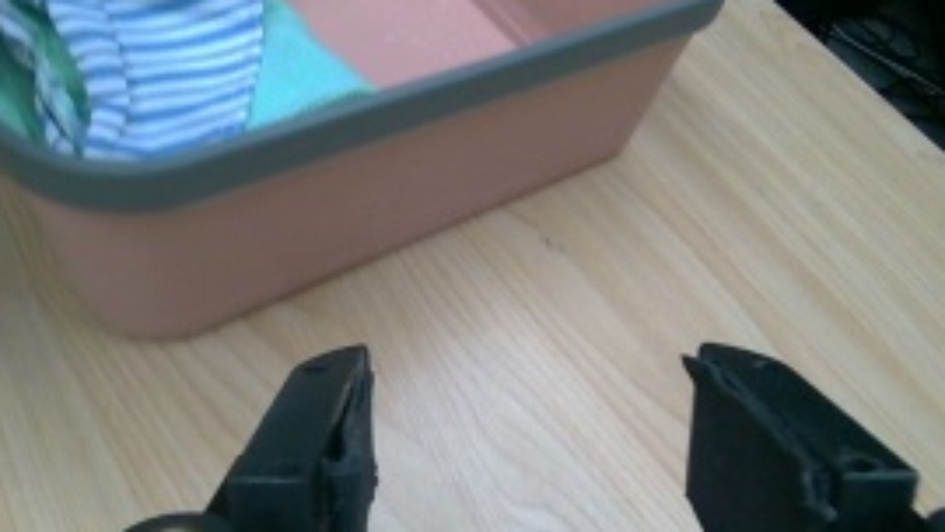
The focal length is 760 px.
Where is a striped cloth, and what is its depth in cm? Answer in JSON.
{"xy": [127, 8], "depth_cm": 29.0}
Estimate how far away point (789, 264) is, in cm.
33.8
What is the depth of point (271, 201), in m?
0.22
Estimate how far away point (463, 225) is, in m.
0.31
